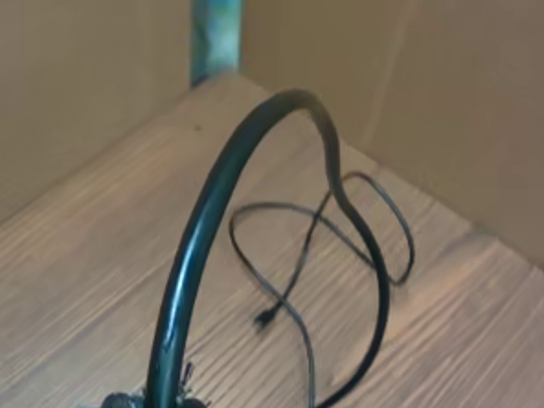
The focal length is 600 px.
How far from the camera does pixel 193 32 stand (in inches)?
29.03

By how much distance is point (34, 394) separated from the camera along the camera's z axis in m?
0.54

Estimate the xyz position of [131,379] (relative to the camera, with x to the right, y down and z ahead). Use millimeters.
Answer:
(-136, 169, 559)

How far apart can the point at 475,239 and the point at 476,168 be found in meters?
0.09

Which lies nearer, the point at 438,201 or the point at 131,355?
the point at 131,355

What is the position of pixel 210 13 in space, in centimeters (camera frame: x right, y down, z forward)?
(-8.0, -24.2, 75.6)

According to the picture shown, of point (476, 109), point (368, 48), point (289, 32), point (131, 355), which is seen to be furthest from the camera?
point (289, 32)

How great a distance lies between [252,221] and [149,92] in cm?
21.0

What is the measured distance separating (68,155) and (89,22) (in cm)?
16.5

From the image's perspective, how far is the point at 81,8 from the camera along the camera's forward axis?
0.57m

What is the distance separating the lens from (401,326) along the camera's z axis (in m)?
0.62

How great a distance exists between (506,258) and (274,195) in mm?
255

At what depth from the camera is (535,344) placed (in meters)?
0.63

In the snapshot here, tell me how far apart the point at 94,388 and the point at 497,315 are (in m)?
0.41

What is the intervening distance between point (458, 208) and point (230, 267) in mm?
268

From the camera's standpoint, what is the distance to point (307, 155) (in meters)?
0.75

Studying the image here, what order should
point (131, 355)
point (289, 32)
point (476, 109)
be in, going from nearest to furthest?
1. point (131, 355)
2. point (476, 109)
3. point (289, 32)

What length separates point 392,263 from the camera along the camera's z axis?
26.35 inches

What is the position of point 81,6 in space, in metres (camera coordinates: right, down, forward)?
(-0.188, -0.196, 0.568)

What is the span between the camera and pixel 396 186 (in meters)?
0.73

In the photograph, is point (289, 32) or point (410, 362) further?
point (289, 32)

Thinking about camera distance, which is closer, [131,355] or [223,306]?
[131,355]

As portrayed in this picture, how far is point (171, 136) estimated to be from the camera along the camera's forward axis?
747 mm
